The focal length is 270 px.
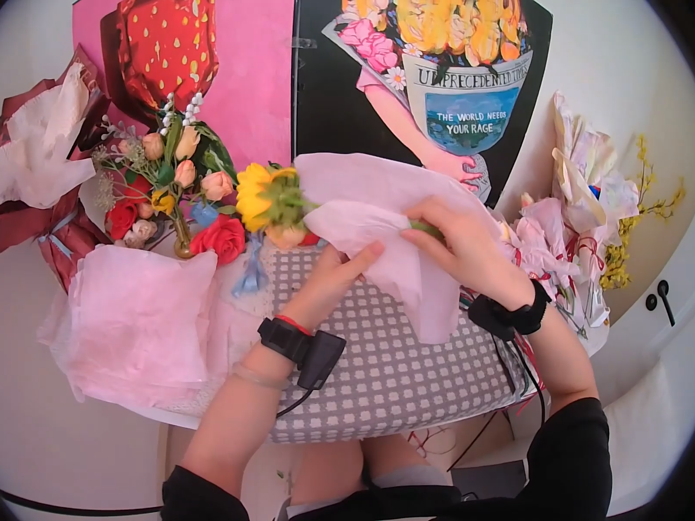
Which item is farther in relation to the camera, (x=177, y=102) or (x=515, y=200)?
(x=515, y=200)

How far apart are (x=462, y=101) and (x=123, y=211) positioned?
1.999 feet

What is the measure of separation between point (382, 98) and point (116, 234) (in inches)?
20.29

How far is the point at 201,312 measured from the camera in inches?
11.81

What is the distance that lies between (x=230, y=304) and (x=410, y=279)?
0.895 feet

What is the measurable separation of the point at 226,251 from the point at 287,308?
0.625 feet

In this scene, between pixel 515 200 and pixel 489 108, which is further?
pixel 515 200

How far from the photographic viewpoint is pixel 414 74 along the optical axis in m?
0.34

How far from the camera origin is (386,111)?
0.38 metres

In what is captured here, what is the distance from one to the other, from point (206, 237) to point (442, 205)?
354mm

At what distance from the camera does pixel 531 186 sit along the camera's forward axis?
1.709ft

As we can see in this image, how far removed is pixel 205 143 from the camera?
0.39 metres

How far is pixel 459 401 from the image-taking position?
1.034 ft

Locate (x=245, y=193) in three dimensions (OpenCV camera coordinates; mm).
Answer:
(-106, -70, 260)

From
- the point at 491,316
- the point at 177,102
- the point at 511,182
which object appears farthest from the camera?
the point at 511,182

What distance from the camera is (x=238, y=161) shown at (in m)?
0.42

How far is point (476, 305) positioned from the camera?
0.28 metres

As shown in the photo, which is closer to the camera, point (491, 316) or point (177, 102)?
point (491, 316)

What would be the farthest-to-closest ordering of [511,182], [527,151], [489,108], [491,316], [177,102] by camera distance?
[511,182] > [527,151] > [489,108] > [177,102] > [491,316]

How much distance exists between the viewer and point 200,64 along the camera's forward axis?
0.921ft

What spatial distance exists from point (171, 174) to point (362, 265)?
262 millimetres

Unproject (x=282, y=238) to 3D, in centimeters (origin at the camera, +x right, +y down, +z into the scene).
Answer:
(-7.5, -2.5, 30.1)

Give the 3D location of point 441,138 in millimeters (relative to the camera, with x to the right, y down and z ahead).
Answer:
(175, -220, 428)
